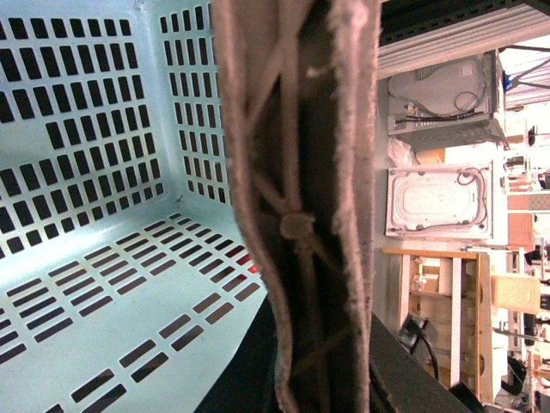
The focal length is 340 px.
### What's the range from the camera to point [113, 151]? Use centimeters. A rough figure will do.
Roughly 31 centimeters.

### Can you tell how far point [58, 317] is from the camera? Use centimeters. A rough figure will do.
Roughly 25 centimeters.

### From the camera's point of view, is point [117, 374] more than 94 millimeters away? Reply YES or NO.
YES.

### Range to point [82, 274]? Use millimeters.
Roughly 289 millimeters.

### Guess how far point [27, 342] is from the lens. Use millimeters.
Roughly 234 millimeters.

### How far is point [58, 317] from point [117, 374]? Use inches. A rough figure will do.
Roughly 3 inches.

